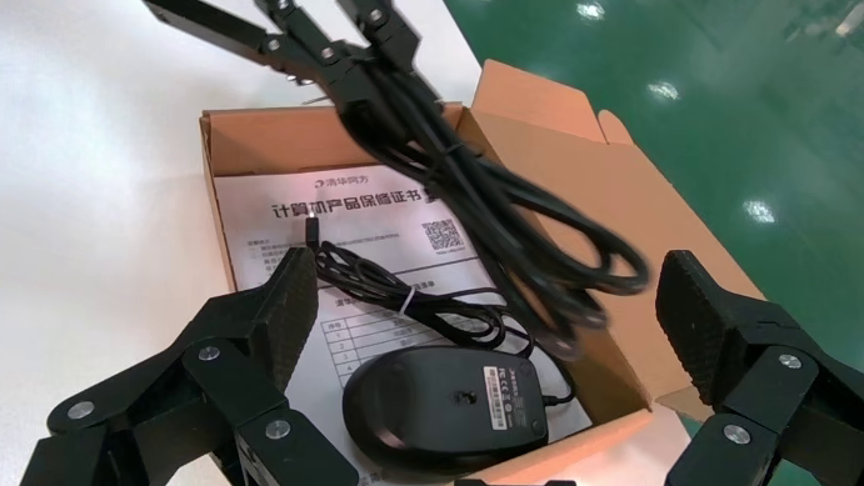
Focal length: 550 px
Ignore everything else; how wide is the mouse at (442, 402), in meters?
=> I'd estimate 0.057 meters.
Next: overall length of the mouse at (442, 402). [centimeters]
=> It's about 9.5 centimeters long.
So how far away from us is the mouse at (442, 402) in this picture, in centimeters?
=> 24.7 centimeters, roughly.
